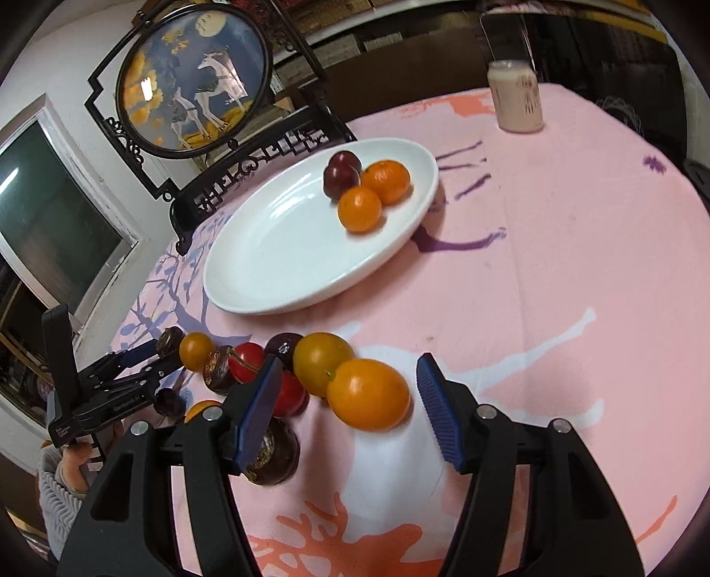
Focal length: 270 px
I'm trying to figure out if the white plate at (275, 248) or the spot at (315, 498) is closer to the camera. Which? spot at (315, 498)
Compare the orange fruit at (368, 394) with the pale drink can at (517, 95): which one is closer to the camera? orange fruit
Camera-wise, the spot at (311, 74) or the spot at (280, 329), which is closer? spot at (280, 329)
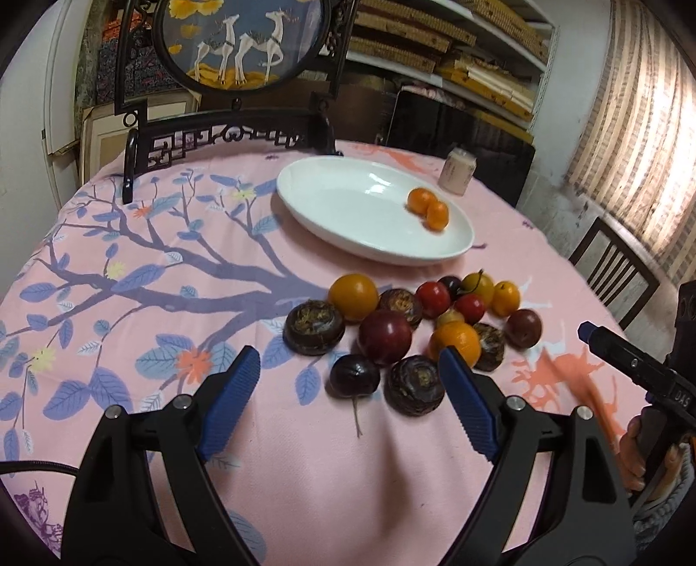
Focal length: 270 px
I'm trying to figure out if the black carved stand at (237, 130) or the spot at (189, 311) is closer to the camera. Which? spot at (189, 311)
Compare the small dark plum at (354, 374) with the white oval plate at (348, 205): which one is closer to the camera? small dark plum
Camera-wise, the small beige can at (456, 170) or the dark red plum at (385, 337), which is closer? dark red plum
